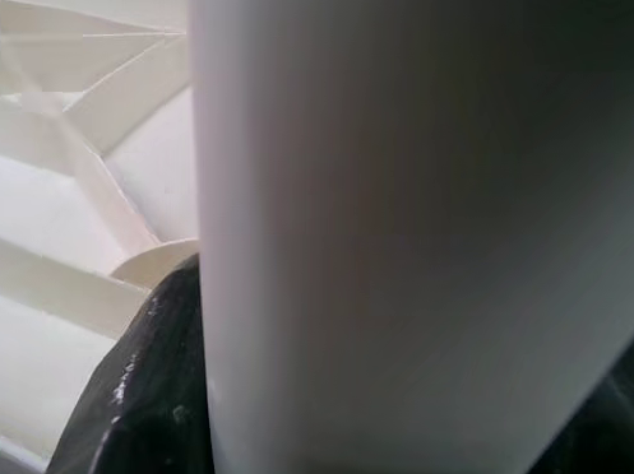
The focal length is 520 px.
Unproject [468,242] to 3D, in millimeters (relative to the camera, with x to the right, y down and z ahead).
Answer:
(15, 1, 51)

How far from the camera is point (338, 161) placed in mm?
49

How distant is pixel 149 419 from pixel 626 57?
2.25 inches

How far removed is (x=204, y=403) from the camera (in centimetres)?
6.0

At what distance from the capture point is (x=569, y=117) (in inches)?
1.79

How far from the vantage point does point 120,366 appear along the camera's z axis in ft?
0.200

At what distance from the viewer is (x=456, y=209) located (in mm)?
50

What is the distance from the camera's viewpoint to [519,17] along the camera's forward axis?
42mm

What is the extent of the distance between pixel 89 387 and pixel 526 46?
60 millimetres

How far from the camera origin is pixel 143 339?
6.3cm

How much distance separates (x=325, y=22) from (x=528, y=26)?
1.7 centimetres

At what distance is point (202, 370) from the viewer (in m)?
0.061

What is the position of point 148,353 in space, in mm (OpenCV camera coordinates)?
(-20, 14, 61)

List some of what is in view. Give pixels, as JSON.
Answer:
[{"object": "leg", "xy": [415, 187]}]
